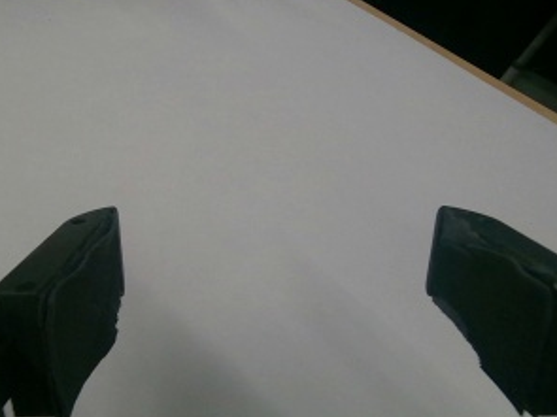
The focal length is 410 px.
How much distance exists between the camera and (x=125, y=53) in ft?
0.765

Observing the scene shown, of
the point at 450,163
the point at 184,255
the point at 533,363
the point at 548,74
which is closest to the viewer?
the point at 533,363

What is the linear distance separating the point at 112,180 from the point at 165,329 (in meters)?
0.070

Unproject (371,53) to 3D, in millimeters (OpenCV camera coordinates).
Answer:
(77, -131, 354)

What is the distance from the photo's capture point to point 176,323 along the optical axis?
0.133 metres

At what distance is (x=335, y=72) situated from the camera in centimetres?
30.6

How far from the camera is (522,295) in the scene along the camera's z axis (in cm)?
7.4

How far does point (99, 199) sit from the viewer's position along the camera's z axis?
0.157 m

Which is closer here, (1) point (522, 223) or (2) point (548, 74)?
(1) point (522, 223)

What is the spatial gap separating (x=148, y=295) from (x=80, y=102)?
0.111 metres

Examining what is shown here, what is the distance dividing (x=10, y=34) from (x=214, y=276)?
0.182 metres

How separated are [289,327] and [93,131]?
0.403 ft

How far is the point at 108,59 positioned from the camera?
224 mm

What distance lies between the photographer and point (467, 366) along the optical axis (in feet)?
0.533

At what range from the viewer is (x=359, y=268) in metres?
0.179

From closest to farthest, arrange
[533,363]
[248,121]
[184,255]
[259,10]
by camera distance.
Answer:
[533,363] < [184,255] < [248,121] < [259,10]

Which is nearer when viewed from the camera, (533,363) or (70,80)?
(533,363)

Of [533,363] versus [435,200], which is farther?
[435,200]

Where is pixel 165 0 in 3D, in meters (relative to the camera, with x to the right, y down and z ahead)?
(-0.086, -0.157, 0.300)

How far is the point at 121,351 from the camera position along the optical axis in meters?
0.121

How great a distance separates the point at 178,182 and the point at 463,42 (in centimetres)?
165.6

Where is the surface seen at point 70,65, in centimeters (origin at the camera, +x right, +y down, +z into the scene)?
(-11.1, -7.7, 20.9)

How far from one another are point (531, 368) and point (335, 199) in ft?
0.447
